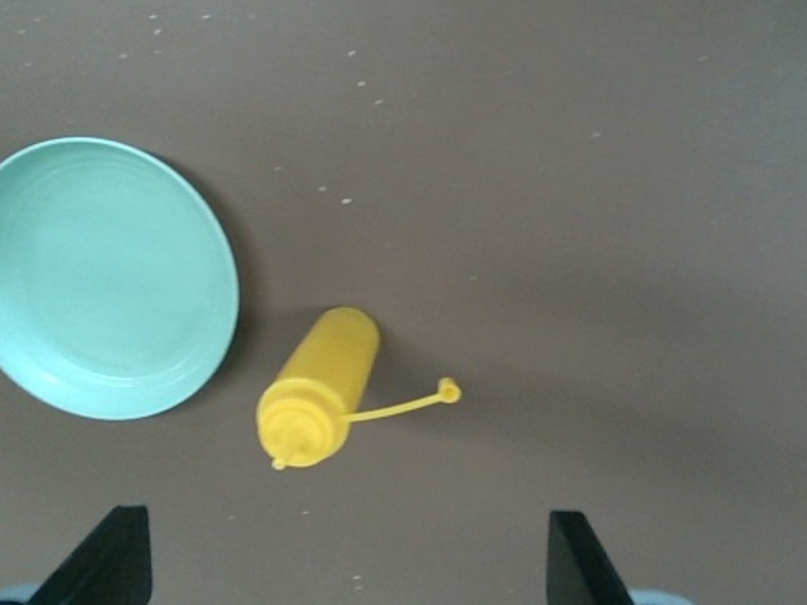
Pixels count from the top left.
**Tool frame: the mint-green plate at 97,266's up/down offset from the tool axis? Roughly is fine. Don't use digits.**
Up: three centimetres.

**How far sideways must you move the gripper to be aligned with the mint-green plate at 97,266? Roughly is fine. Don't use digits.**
Left: twenty centimetres.

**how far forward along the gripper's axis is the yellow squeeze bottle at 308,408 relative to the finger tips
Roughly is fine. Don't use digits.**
Eighteen centimetres.

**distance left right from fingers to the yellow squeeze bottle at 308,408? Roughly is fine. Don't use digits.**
Left: three centimetres.

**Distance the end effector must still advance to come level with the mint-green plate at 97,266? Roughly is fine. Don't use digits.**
Thirty-three centimetres.

